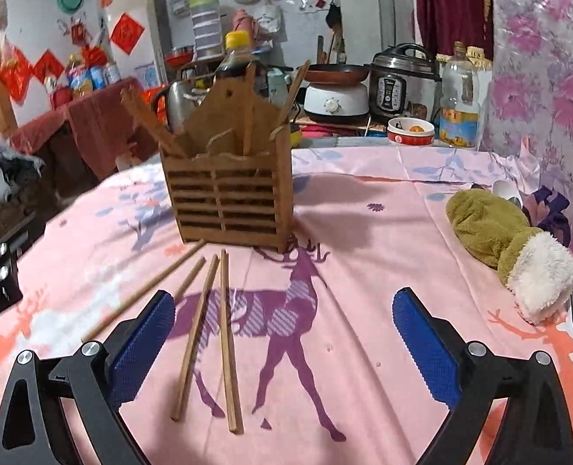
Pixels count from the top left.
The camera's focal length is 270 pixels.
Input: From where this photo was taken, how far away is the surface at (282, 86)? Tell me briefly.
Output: It's 83.1 centimeters away.
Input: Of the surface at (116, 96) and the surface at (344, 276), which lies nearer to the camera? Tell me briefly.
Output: It looks like the surface at (344, 276) is nearer.
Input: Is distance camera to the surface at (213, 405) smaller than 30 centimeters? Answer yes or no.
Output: Yes
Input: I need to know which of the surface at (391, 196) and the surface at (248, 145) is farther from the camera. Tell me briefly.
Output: The surface at (391, 196) is the farther one.
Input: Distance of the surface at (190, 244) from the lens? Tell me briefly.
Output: Roughly 34.0 centimeters.
